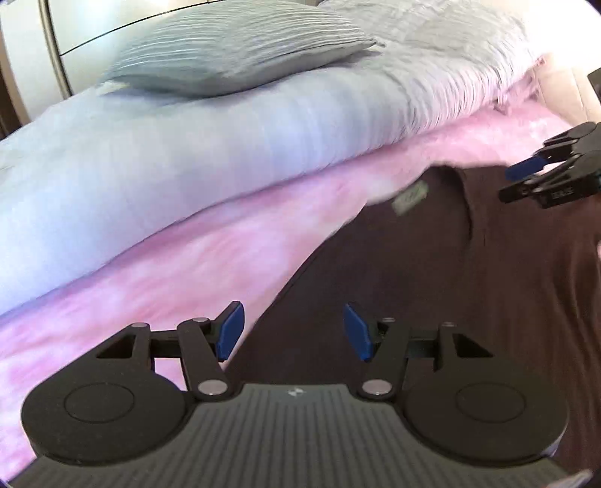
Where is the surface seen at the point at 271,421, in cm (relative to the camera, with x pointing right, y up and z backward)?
(-0.6, -3.7, -5.2)

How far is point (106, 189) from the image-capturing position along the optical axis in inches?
8.71

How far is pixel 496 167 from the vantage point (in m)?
0.300

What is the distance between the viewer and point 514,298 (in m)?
0.195

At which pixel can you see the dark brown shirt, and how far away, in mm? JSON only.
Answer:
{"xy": [432, 282], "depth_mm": 209}

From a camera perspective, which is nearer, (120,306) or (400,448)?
(400,448)

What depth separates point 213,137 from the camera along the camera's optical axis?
0.253 m

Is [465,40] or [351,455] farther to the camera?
[465,40]

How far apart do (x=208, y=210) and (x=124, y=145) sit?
0.375 ft

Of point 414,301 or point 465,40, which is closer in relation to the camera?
point 414,301

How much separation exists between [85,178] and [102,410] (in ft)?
0.840

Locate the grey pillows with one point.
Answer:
(233, 49)

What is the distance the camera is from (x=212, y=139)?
0.829 ft

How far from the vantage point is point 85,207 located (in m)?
0.215

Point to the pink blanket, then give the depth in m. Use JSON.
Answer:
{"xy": [169, 263], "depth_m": 0.245}

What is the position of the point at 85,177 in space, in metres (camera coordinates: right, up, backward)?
(-0.207, 0.069, -0.213)

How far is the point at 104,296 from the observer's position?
0.225 metres

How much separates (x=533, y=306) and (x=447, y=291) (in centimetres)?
9.7

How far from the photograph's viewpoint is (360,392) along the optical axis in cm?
6.1

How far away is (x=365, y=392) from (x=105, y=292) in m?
0.263
